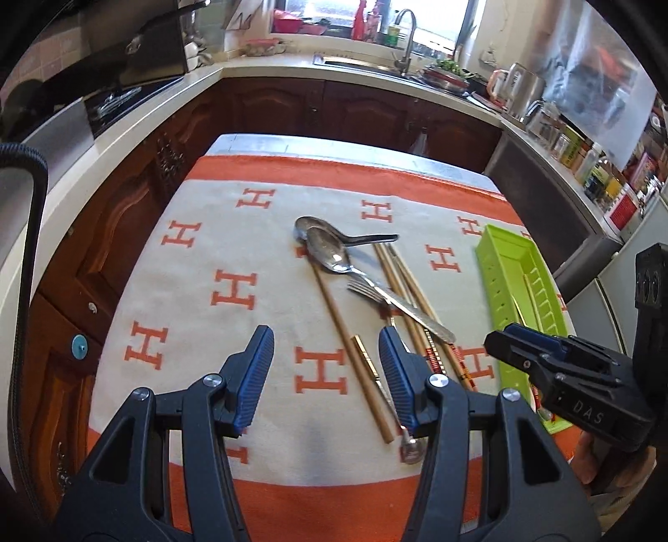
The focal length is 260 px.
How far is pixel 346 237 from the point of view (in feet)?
1.03

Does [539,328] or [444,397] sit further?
[539,328]

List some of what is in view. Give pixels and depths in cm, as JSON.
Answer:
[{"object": "cloth-covered table", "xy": [234, 234], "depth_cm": 30.3}]

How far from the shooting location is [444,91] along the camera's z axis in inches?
31.61

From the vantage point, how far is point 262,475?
0.489 ft

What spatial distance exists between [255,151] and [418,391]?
1.556ft

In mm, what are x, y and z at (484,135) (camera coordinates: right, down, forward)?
(655, -527, 828)

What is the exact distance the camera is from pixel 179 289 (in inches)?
9.59

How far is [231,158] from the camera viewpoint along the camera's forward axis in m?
0.41

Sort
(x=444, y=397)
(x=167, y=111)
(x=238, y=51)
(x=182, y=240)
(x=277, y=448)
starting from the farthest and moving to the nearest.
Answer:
(x=238, y=51) → (x=167, y=111) → (x=182, y=240) → (x=277, y=448) → (x=444, y=397)

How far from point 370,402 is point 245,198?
11.95 inches

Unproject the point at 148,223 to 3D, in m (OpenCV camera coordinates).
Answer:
(-0.372, -0.080, 0.436)

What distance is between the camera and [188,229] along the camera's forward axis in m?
0.30

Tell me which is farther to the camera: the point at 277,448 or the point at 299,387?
the point at 299,387

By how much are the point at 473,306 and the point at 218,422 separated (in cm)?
31.4

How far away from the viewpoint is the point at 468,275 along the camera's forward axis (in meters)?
0.32

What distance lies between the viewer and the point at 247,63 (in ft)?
2.20

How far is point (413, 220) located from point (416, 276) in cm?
10.7
